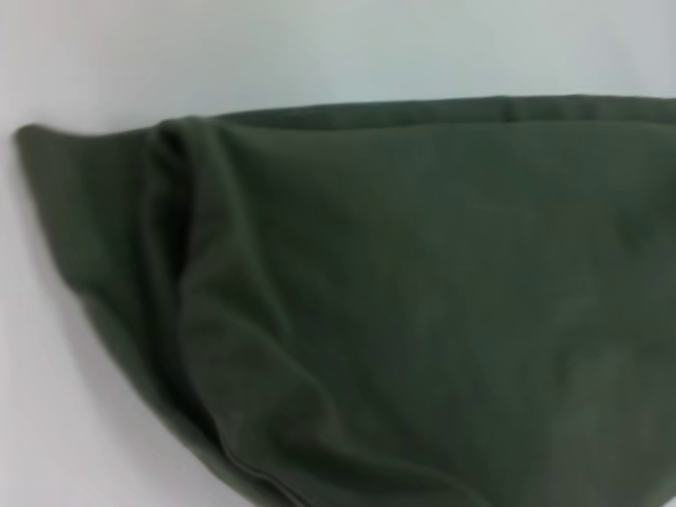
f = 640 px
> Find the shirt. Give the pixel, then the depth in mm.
(423, 296), 304 mm
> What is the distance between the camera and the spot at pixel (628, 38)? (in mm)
505
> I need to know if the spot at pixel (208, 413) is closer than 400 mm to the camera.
Yes
